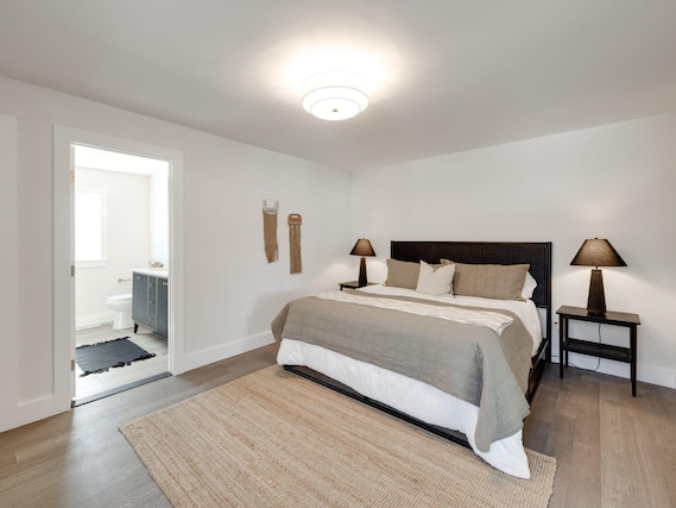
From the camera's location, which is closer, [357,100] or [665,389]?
[357,100]

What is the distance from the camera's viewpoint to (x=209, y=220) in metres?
3.29

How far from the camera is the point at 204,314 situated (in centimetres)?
327

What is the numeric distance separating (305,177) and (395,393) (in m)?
3.07

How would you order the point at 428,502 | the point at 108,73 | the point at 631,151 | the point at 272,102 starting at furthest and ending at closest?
the point at 631,151 > the point at 272,102 > the point at 108,73 > the point at 428,502

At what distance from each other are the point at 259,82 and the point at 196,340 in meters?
2.48

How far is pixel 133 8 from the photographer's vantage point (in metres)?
1.48

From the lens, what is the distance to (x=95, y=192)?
4.63 m

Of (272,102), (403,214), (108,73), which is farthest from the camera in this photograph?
(403,214)

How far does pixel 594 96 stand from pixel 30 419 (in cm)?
483

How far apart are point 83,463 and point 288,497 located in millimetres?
1257

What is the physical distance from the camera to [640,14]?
1595 millimetres

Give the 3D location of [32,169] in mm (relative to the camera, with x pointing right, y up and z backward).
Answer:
(-2212, 611, -2214)

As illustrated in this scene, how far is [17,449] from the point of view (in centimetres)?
192

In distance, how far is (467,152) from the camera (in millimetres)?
3956

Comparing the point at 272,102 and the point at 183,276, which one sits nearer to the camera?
the point at 272,102

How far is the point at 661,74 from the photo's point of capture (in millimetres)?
2170

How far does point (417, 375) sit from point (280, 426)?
3.32 feet

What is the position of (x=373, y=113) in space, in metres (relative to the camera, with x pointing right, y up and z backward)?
(0.30, 1.22, -2.75)

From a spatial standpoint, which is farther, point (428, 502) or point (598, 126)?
point (598, 126)

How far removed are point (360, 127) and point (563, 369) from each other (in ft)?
10.2

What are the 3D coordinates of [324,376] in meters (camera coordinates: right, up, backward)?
(-0.13, -1.15, -2.97)

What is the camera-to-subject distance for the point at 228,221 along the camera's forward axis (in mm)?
3476
